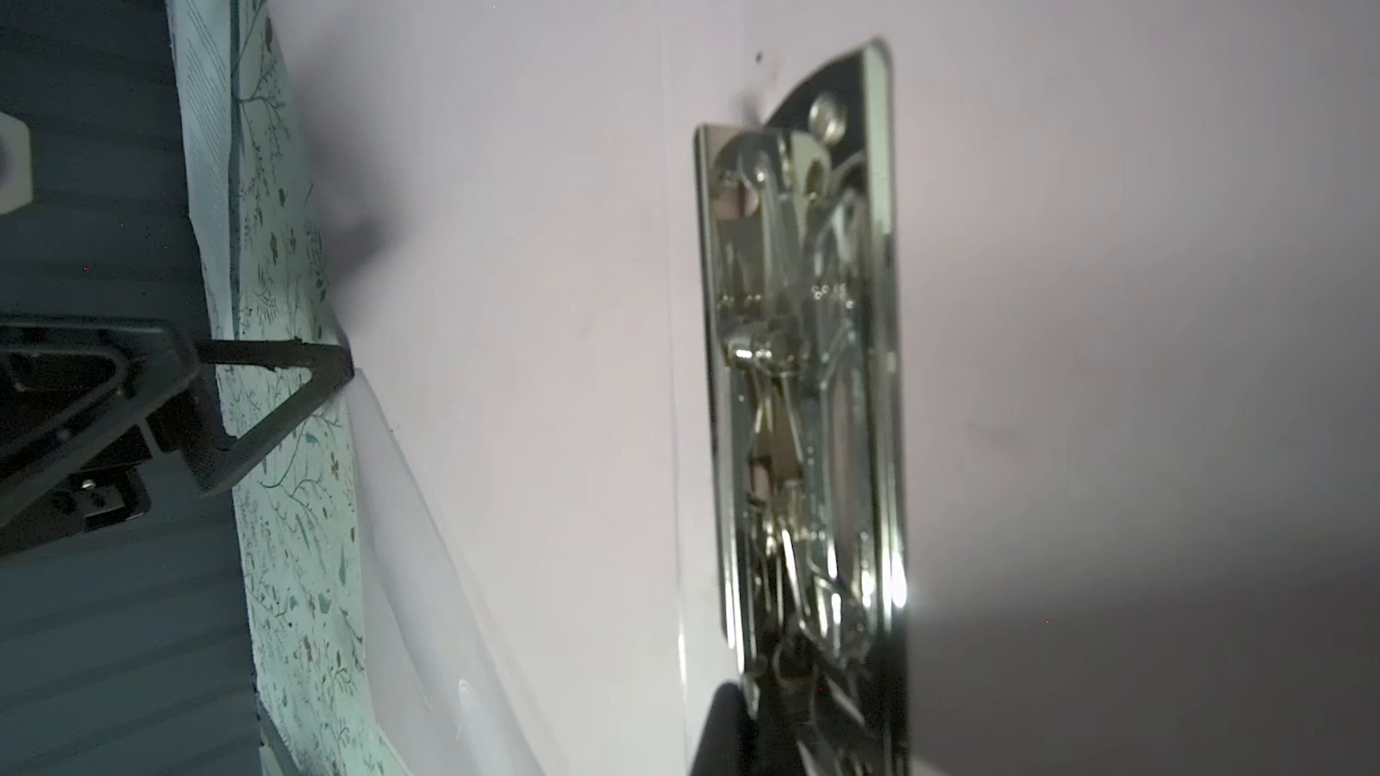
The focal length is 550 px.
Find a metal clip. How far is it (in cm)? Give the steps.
Position in the image: (794, 181)
Edges: (791, 93), (814, 761)
Size in pixels = sqrt((814 - 791)^2 + (761 - 93)^2) = 668 px
Physical size: about 10.0 cm
Depth = focal length * physical size / size in pixels = 550 * 10.0 / 668 = 8.2 cm
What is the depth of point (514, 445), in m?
0.143
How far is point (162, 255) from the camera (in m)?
0.520
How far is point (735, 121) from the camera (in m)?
0.088
